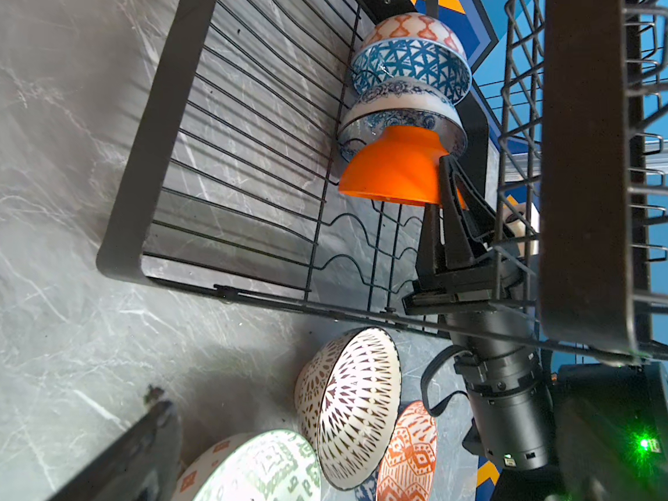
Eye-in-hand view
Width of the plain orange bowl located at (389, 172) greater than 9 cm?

nope

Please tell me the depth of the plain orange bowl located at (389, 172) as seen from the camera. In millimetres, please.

It's about 291 mm away.

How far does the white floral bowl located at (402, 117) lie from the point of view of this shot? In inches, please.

12.6 in or so.

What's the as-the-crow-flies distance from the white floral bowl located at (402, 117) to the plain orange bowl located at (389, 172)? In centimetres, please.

Just about 5.3 cm.

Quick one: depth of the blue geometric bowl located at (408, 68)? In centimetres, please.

It's roughly 33.7 cm from the lens.

